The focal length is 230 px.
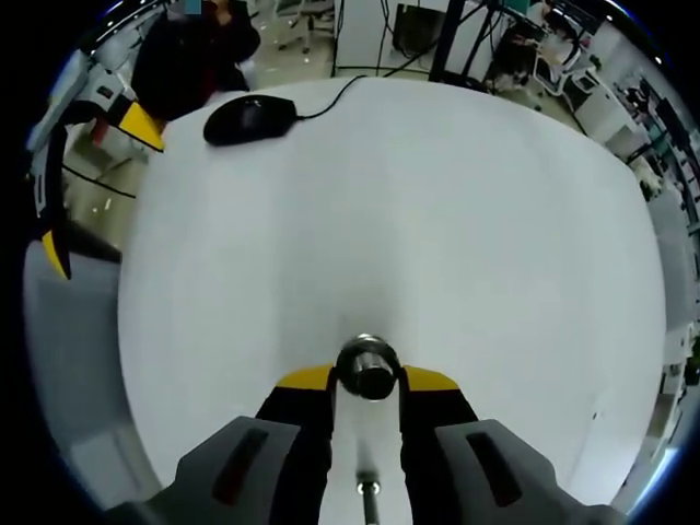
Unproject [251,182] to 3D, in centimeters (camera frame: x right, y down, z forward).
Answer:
(-9.6, -7.6, 18.4)

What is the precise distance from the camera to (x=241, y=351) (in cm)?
15.2

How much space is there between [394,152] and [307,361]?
0.621ft

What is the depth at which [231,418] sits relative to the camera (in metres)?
0.138

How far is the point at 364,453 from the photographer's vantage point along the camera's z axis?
0.136 meters

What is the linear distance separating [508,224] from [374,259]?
13.1cm

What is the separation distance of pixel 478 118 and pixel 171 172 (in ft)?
1.223

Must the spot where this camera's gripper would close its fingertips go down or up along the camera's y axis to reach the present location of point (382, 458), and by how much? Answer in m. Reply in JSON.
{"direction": "down", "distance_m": 0.088}

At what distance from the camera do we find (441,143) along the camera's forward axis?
19.8 cm

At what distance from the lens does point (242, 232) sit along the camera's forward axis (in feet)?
0.568

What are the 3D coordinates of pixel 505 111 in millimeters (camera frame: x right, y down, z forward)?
(208, -219, 221)

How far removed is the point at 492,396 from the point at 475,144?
24.4cm

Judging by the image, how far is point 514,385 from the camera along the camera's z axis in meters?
0.148

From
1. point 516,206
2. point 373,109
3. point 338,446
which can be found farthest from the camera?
point 373,109

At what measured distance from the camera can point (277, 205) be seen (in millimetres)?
179

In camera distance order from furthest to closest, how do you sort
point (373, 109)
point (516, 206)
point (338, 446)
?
point (373, 109) → point (516, 206) → point (338, 446)

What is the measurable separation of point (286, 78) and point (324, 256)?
1799mm

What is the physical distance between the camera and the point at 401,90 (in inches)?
8.55

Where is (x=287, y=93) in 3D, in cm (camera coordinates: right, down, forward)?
(-8.5, -20.9, 21.3)

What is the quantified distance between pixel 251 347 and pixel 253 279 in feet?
0.170

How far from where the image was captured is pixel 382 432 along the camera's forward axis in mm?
140

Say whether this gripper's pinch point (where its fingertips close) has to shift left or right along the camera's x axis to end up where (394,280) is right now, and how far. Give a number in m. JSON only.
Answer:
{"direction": "right", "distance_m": 0.022}

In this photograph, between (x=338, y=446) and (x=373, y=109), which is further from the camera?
(x=373, y=109)

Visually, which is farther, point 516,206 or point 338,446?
point 516,206

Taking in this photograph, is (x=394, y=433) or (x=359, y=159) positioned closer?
(x=394, y=433)

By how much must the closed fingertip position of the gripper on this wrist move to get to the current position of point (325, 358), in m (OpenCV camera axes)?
(-0.027, 0.002, 0.028)

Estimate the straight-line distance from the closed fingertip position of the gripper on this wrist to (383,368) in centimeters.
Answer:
3.8
